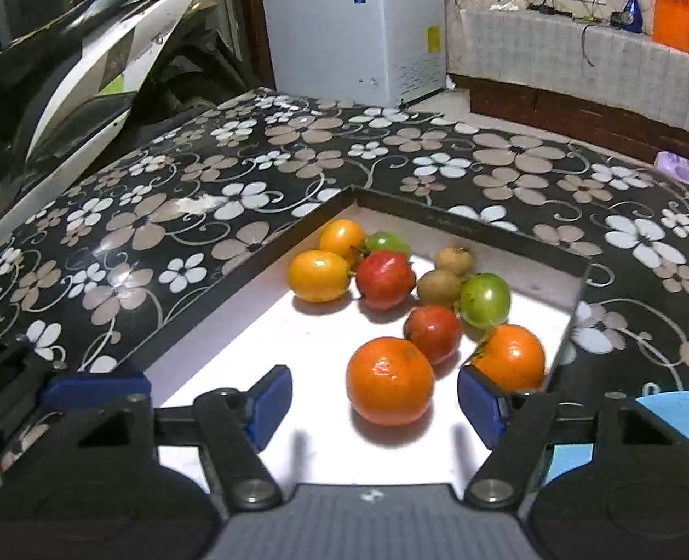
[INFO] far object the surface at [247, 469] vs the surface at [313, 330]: surface at [313, 330]
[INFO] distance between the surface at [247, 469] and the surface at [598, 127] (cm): 177
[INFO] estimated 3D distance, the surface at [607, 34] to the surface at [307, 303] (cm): 158
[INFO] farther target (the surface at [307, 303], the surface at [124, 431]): surface at [307, 303]
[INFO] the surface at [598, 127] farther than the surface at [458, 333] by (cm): 113
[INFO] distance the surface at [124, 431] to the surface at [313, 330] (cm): 17
